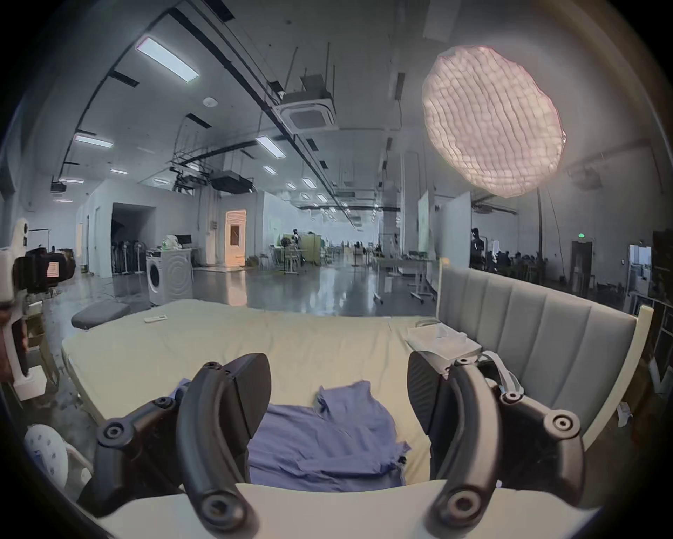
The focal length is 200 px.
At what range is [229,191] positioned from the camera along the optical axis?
6648 mm

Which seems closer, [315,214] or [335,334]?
[335,334]

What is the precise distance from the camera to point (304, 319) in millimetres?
1160

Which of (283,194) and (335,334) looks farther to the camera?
(283,194)

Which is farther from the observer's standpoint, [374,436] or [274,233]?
[274,233]

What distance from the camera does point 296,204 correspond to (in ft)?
24.066

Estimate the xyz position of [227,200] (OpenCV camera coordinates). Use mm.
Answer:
(-4307, -2744, 6819)

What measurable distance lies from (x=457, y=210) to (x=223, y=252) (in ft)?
24.858

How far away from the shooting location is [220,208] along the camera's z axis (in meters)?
6.851

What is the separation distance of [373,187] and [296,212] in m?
3.062

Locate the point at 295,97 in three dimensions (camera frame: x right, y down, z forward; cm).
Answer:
(-68.5, -288.1, 248.3)

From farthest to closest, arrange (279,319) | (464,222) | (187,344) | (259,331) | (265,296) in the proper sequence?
(265,296), (464,222), (279,319), (259,331), (187,344)

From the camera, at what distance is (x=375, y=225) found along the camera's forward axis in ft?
22.731

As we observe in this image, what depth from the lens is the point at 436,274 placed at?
3.935 m

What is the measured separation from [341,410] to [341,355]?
304mm

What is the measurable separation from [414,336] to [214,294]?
370.6 cm

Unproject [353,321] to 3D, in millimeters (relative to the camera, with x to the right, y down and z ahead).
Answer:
(100, 304, 1144)

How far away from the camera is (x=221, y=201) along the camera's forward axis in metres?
6.825

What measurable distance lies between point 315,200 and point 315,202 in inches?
2.99

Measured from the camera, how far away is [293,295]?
369.5cm

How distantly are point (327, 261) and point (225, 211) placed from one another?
451.8 cm

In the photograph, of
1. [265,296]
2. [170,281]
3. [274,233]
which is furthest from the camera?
[274,233]

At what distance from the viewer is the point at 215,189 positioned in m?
6.279
